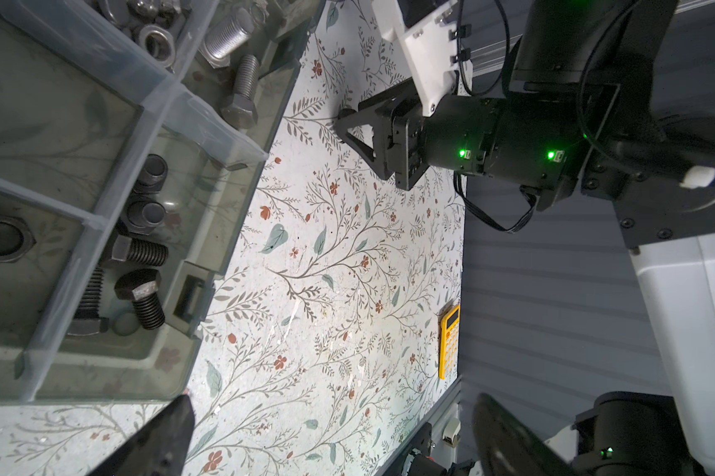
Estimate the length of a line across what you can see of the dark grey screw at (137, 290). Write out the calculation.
Physical span ≈ 3.4 cm
Opposite edges: (136, 270), (141, 325)
Span in pixels = sqrt((141 - 136)^2 + (325 - 270)^2) = 55 px
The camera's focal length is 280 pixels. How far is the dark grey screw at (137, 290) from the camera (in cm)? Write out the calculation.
Depth = focal length * physical span / span in pixels = 280 * 3.4 / 55 = 17.3 cm
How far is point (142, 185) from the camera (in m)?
0.169
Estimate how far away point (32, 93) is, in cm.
14.3
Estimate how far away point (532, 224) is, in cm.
62.3
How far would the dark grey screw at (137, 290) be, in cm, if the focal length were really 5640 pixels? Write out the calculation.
Depth = focal length * physical span / span in pixels = 5640 * 3.4 / 55 = 348.7 cm
